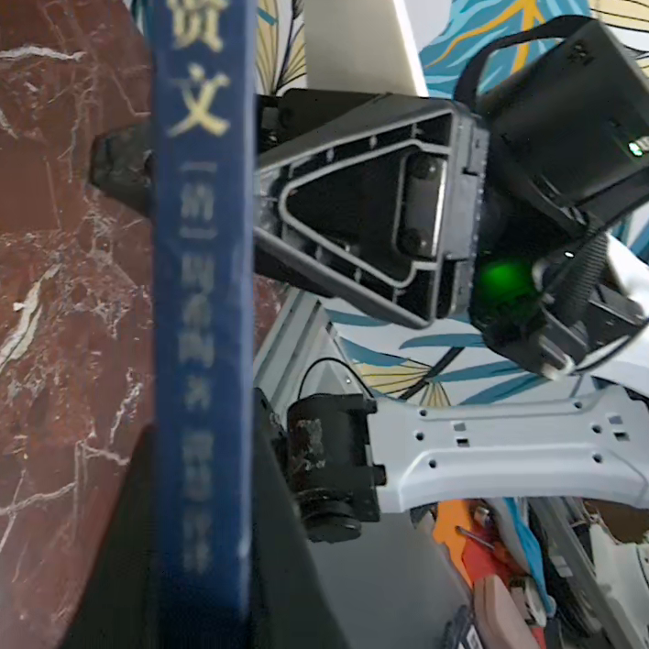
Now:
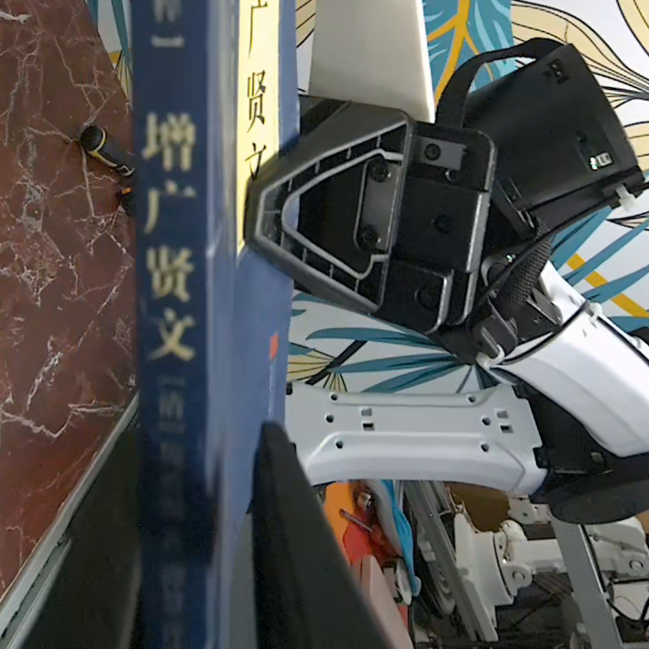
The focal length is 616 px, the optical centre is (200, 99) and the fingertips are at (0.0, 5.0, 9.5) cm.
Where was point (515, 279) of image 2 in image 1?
[571, 280]
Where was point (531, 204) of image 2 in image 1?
[577, 199]
